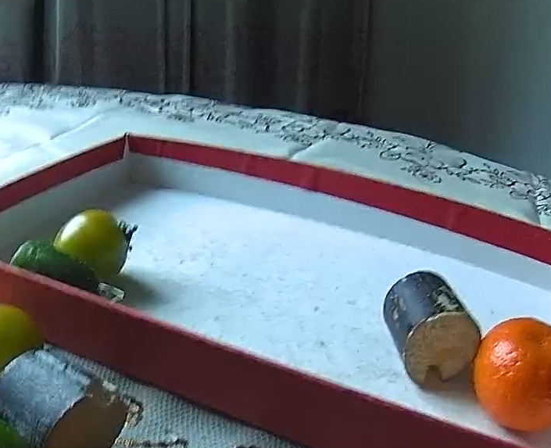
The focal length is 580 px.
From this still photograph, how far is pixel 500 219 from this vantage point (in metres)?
0.32

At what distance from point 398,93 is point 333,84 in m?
0.15

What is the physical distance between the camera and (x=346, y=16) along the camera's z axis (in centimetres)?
128.7

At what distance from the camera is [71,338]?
0.21 meters

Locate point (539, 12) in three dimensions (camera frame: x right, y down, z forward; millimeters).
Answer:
(531, -430, 1019)

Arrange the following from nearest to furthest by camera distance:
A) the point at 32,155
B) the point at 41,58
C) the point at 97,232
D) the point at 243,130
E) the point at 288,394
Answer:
the point at 288,394, the point at 97,232, the point at 32,155, the point at 243,130, the point at 41,58

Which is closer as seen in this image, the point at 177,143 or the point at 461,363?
the point at 461,363

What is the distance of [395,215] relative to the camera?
0.34 metres

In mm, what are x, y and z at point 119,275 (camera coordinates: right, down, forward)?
(-75, 24, 277)

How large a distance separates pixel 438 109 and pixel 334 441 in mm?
1154

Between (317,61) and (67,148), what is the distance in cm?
91.4

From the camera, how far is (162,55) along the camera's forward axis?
3.114ft

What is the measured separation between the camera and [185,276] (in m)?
0.28

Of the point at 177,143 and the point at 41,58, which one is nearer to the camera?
the point at 177,143

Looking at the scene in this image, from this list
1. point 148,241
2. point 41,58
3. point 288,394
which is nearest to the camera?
point 288,394

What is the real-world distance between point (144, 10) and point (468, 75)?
2.174ft

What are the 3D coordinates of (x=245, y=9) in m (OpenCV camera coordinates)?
(-0.038, -0.395, 1.028)

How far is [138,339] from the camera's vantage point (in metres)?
0.20

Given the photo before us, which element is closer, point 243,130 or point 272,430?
point 272,430

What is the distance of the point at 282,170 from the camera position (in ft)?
1.20

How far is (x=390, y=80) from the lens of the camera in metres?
1.30

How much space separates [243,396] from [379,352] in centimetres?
8.1

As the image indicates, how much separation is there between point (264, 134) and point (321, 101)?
32.58 inches
